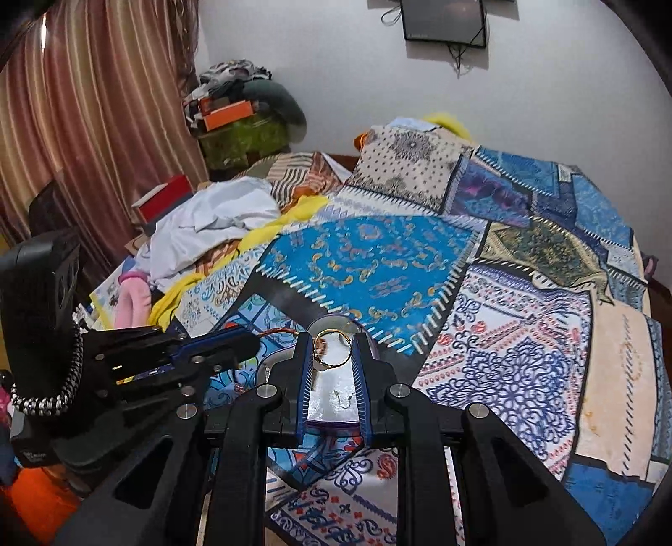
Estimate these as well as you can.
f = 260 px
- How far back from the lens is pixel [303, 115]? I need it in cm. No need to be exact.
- The depth is 143 cm.
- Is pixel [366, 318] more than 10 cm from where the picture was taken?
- yes
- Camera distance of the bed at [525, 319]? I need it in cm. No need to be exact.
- The depth is 20 cm.
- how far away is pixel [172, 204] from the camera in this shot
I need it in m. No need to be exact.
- 0.96 m.
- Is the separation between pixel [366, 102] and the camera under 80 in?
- yes
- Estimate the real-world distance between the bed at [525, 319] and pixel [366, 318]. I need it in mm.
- 169 mm
